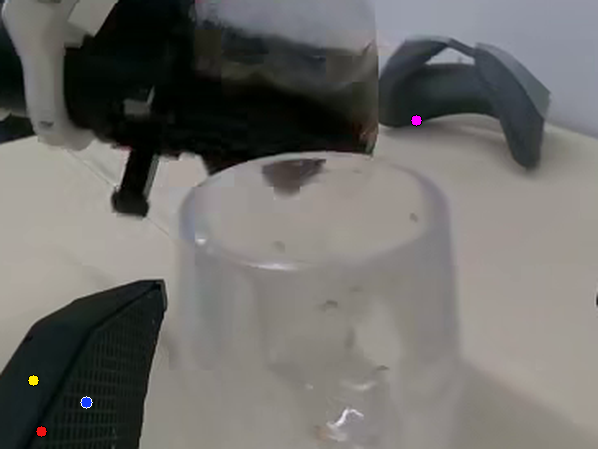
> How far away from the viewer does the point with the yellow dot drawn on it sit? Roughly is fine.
~7 cm
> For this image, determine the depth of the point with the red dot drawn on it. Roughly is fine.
~6 cm
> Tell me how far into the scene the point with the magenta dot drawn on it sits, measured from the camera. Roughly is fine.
~66 cm
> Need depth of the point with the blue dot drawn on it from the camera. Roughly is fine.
~7 cm
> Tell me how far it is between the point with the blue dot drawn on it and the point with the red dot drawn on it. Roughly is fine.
~1 cm
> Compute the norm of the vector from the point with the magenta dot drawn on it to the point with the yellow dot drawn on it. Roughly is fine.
~63 cm
